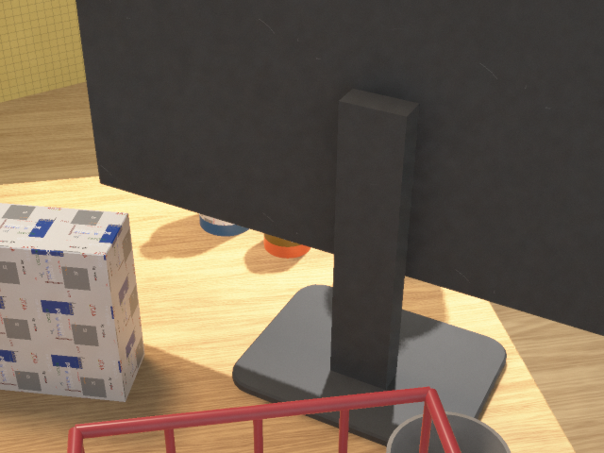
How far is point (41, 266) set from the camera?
2.441 feet

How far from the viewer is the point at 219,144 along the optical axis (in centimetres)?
80.4

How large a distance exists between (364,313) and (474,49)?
0.251 meters

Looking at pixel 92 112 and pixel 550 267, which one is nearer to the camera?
pixel 550 267

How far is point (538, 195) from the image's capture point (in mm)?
682

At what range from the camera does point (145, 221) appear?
106.2 centimetres

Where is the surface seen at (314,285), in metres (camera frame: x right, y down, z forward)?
(0.013, 0.061, 0.946)

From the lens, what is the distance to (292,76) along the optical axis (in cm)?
73.3

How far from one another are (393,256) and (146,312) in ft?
0.983

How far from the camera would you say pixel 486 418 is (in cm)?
80.4

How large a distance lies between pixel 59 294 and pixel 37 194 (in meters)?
0.383

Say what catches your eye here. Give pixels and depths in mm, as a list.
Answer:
- monitor [371, 169]: 708 mm

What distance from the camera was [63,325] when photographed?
77.6 centimetres

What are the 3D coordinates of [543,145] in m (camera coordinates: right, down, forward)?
(0.173, -0.058, 0.660)

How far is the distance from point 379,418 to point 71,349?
27.1 centimetres

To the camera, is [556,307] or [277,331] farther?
[277,331]

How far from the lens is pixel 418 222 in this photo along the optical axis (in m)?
0.745

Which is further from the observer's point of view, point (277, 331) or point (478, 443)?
point (277, 331)
